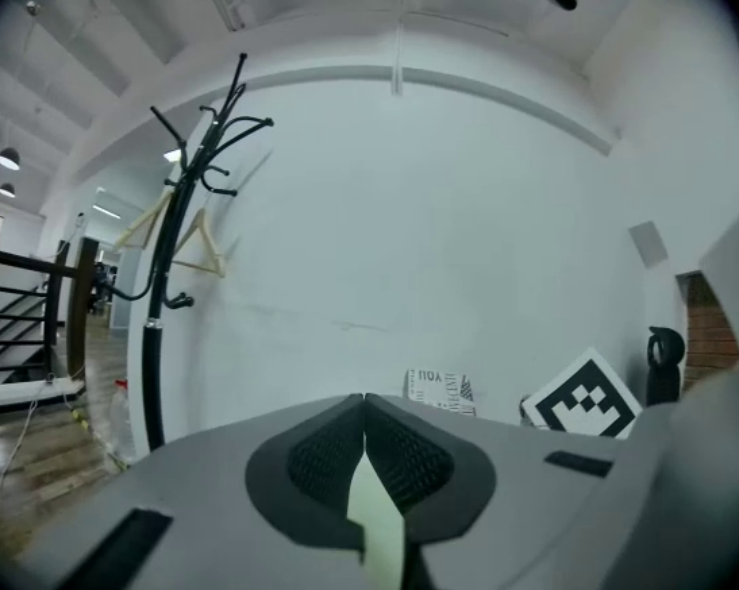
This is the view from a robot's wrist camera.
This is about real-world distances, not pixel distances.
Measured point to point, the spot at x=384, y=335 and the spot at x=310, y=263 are 11.6 in apart.
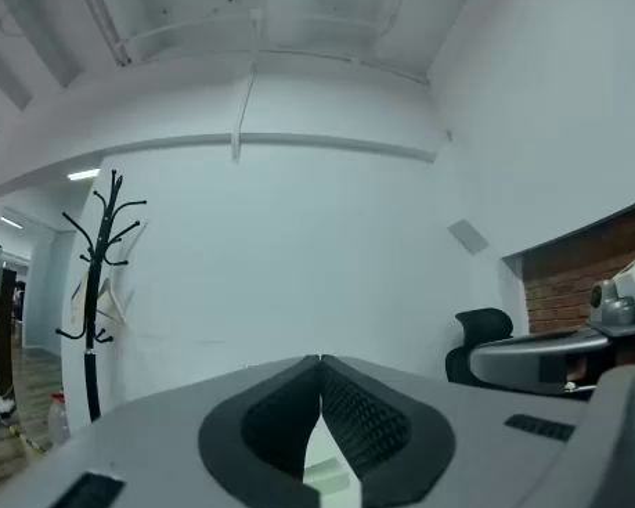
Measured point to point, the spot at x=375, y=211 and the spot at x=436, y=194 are 18.3 in apart.
